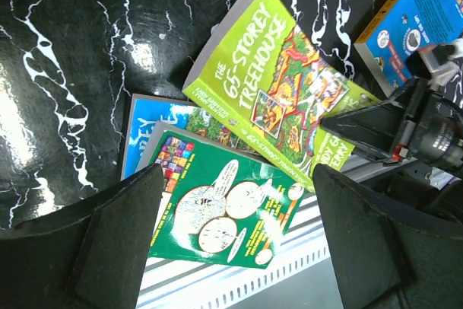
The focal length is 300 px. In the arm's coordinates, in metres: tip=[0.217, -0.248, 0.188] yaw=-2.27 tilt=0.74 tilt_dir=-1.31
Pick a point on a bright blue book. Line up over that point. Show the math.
Bright blue book: at (149, 110)
Going straight down, the gripper lands at: (166, 113)
Gap right in the image ~ -0.015 m
Gap up in the image ~ 0.004 m
Image right, in the arm's axes = (cos(yaw), sin(yaw)) = (cos(-2.27), sin(-2.27)) = (-0.644, -0.765)
Image up, in the arm's axes = (-sin(yaw), cos(yaw)) = (0.765, -0.644)
Move = gap right * image right + gap up * image up = -0.015 * (-0.644, -0.765) + 0.004 * (0.765, -0.644) = (0.013, 0.009) m
Goal = tip + move = (0.217, -0.248) + (0.013, 0.009) = (0.230, -0.239) m
Length of the move = sqrt(0.013**2 + 0.009**2) = 0.016 m
Lined up to begin with (within 0.02 m)? 0.016 < 0.02, so yes
